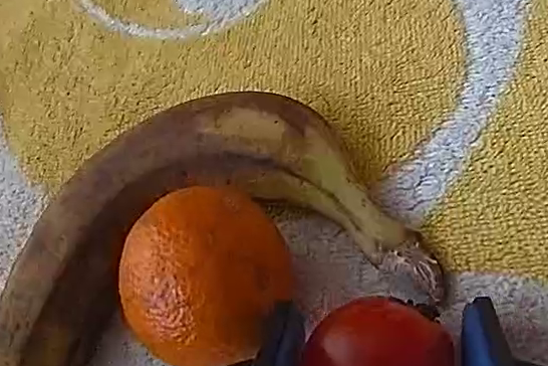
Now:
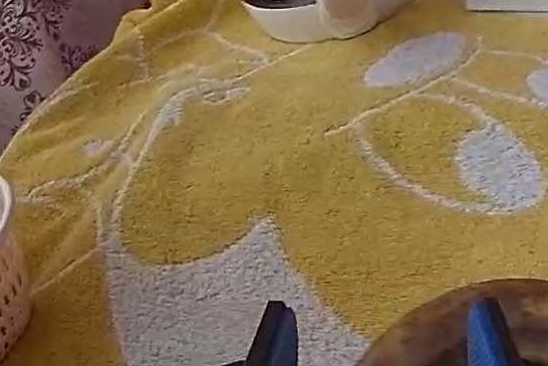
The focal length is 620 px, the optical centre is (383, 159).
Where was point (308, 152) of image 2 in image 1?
[32, 24]
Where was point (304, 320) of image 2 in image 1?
[17, 207]
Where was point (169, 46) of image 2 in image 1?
out of view
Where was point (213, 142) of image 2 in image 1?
out of view
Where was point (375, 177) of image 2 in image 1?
[93, 29]
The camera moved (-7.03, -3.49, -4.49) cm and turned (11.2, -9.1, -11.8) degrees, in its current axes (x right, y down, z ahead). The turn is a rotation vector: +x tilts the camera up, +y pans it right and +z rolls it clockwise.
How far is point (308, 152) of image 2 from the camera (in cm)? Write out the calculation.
Same point in image 1: (32, 24)
Lens distortion: too large to triangulate
Depth ≈ 32.5 cm
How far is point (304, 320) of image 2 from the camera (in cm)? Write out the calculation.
Same point in image 1: (17, 207)
Lens distortion: too large to triangulate
Depth ≈ 24.9 cm
